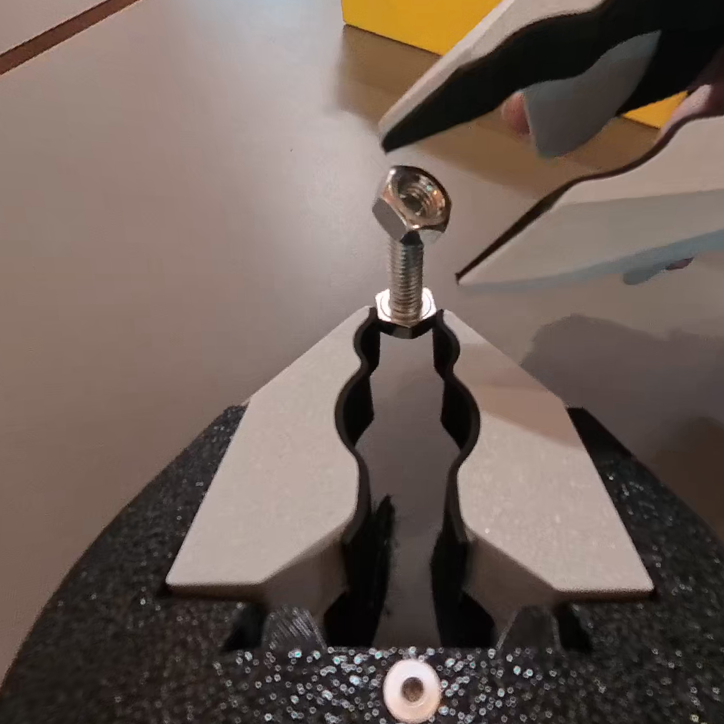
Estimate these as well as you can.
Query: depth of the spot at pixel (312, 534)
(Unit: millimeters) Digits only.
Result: 71
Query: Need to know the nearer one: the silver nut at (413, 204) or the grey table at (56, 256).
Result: silver nut
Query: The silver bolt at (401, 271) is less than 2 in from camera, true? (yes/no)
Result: no
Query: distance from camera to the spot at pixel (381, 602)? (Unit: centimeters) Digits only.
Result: 15.0
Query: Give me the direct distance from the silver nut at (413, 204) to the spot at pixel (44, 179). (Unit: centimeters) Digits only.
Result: 24.8
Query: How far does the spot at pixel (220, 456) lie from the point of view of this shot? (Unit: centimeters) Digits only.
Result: 8.6
